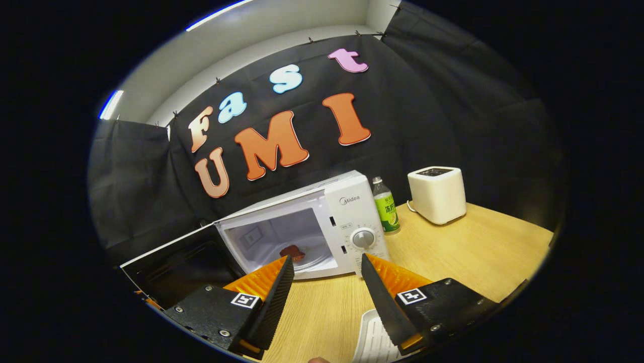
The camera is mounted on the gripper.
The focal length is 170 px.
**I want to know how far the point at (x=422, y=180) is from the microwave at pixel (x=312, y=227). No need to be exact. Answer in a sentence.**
The distance of the point at (x=422, y=180) from the microwave at pixel (x=312, y=227) is about 412 mm.

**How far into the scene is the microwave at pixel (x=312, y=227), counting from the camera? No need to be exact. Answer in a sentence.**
The microwave at pixel (x=312, y=227) sits 568 mm from the camera.

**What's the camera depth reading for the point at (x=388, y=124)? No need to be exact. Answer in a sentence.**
Relative to the camera, the point at (x=388, y=124) sits at a depth of 640 mm.

